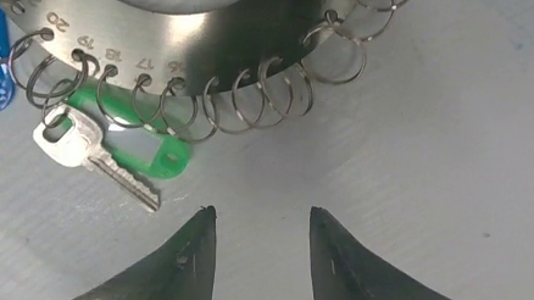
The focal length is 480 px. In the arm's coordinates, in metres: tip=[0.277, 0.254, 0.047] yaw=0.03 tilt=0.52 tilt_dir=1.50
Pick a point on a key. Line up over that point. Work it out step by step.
Key: at (78, 149)
Going straight down, the gripper lands at: (257, 177)
Offset right in the image ~ -0.066 m
Offset up in the image ~ 0.013 m
Image right, in the arm's axes = (cos(yaw), sin(yaw)) = (cos(0.03), sin(0.03)) = (1.000, 0.030)
Image up, in the arm's axes = (-sin(yaw), cos(yaw)) = (-0.030, 1.000)
Move = offset right * image right + offset up * image up = -0.066 * (1.000, 0.030) + 0.013 * (-0.030, 1.000) = (-0.066, 0.011) m
New position = tip + move = (0.277, 0.254) + (-0.066, 0.011) = (0.211, 0.265) m
Length of the move = sqrt((-0.066)**2 + 0.011**2) = 0.067 m
Lined up already (within 0.02 m)? 0.067 >= 0.02, so no
